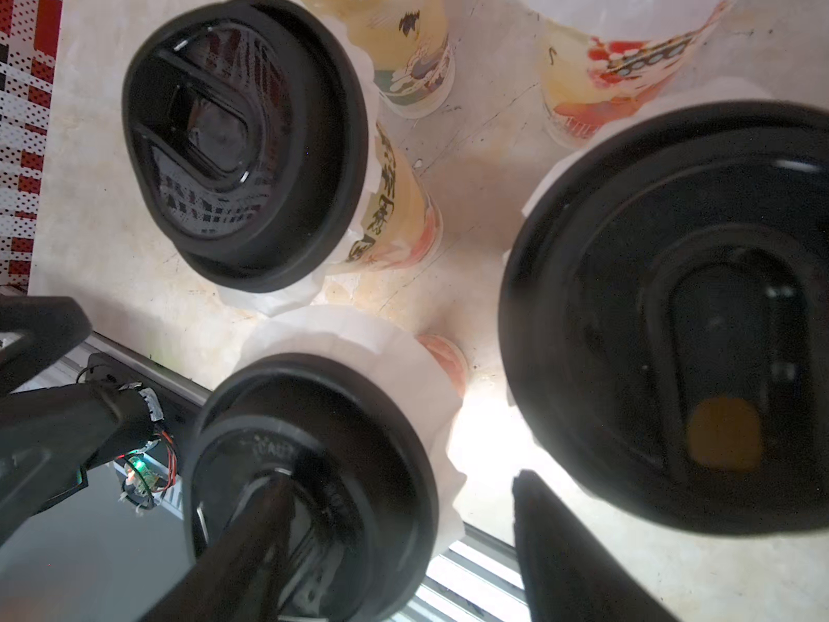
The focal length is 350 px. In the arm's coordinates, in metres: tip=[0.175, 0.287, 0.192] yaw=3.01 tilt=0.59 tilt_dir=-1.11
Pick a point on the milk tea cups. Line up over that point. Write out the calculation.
Milk tea cups: pixel (385, 215)
Going straight down, the gripper lands at: (484, 382)
Error right in the picture ≈ -0.027 m
Error up in the picture ≈ 0.088 m
Picture right, in the arm's axes = (cos(yaw), sin(yaw)) = (cos(3.01), sin(3.01)) = (-0.991, 0.131)
Picture up, in the arm's axes = (-sin(yaw), cos(yaw)) = (-0.131, -0.991)
Move = error right × picture right + error up × picture up = -0.027 × (-0.991, 0.131) + 0.088 × (-0.131, -0.991) = (0.015, -0.091) m
Goal = tip + move = (0.175, 0.287) + (0.015, -0.091) = (0.190, 0.196) m
Distance to move = √(0.015² + (-0.091)²) = 0.092 m
Lined up before the move (within 0.02 m)? 0.092 ≥ 0.02, so no
